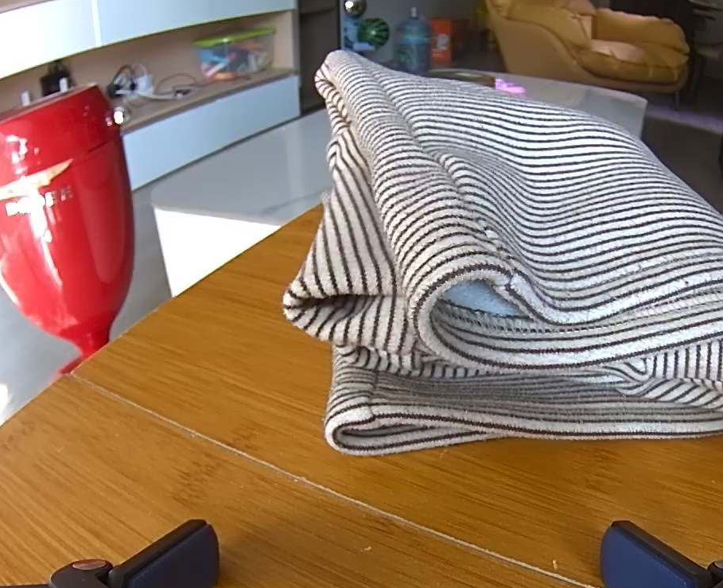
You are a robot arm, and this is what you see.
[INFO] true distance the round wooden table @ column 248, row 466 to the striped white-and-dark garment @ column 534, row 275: 10.4 cm.
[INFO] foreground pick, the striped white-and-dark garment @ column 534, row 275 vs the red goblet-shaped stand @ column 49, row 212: The striped white-and-dark garment.
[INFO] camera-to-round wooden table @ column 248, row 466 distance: 18.0 cm.
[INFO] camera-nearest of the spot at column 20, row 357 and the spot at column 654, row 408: The spot at column 654, row 408.
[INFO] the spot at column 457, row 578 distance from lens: 14.0 cm.
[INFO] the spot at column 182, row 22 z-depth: 211.0 cm.
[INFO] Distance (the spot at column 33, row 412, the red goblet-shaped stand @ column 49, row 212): 63.6 cm.
